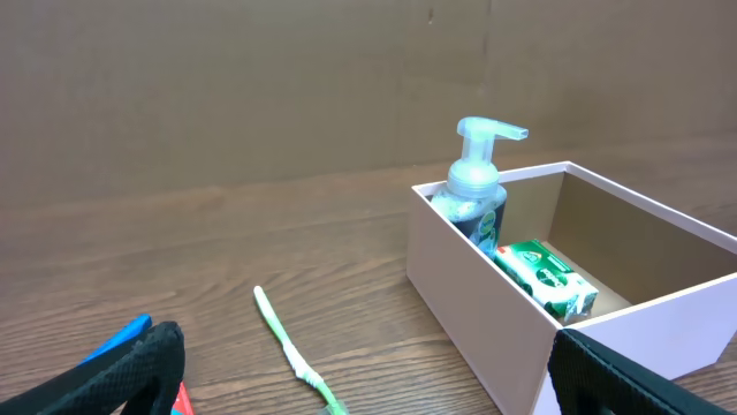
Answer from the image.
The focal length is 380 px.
**how much do we translate the arm in the plane perpendicular to the gripper's axis to target the green toothbrush @ column 305, row 374
(A) 4.7cm to the right / 15.9cm up
(B) 4.7cm to the left / 15.9cm up
(C) 4.7cm to the right / 15.9cm down
(D) 4.7cm to the left / 15.9cm down**
(D)

**how much further does the gripper need to advance to be level with the green toothbrush @ column 305, row 374
(A) 21.5cm
(B) 12.3cm**
(B)

